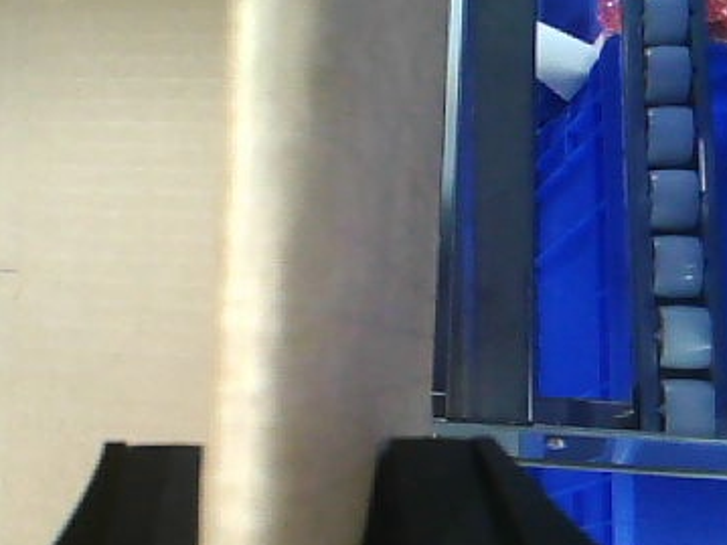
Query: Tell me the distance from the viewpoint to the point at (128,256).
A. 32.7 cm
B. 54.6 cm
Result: A.
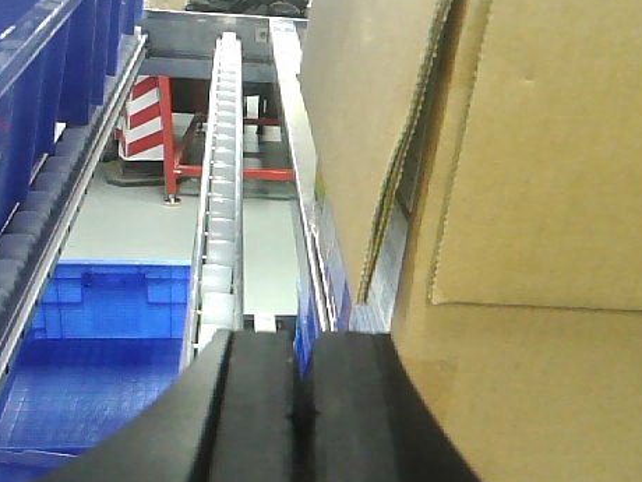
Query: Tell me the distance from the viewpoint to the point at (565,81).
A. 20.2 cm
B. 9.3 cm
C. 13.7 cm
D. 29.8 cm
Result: A.
